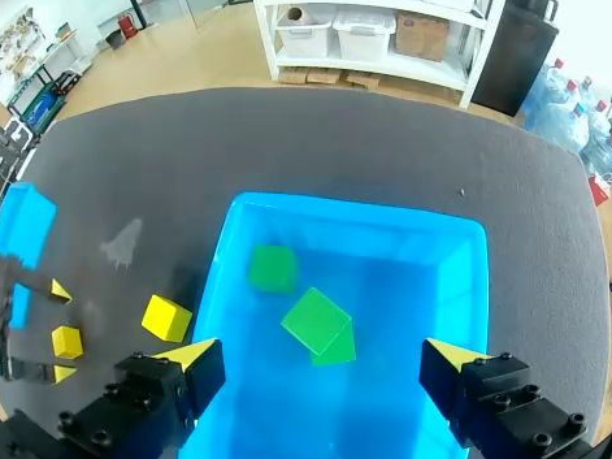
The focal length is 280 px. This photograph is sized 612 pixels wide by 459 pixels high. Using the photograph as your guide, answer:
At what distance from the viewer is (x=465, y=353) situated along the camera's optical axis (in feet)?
0.273

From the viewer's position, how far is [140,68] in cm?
201.4

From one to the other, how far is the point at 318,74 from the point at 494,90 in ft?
3.205

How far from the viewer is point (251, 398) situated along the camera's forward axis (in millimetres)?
185

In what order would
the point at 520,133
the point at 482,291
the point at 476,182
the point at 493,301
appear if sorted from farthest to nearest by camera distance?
1. the point at 520,133
2. the point at 476,182
3. the point at 493,301
4. the point at 482,291

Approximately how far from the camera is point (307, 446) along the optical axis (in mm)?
163

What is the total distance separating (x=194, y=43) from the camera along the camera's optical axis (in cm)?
200.2

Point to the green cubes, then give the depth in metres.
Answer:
(315, 320), 0.146 metres

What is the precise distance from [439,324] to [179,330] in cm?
21.3

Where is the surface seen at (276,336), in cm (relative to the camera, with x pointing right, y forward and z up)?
(-2.5, 20.3, -8.3)

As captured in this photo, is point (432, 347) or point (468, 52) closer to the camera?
point (432, 347)

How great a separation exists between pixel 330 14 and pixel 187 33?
2.018 metres

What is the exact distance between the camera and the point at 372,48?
3.705 feet

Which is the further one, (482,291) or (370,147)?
(370,147)

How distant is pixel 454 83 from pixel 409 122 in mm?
1232

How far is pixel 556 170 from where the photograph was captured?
0.762ft

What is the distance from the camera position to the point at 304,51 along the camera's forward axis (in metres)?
1.256

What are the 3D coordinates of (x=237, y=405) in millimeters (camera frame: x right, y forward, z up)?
(-59, 183, -139)
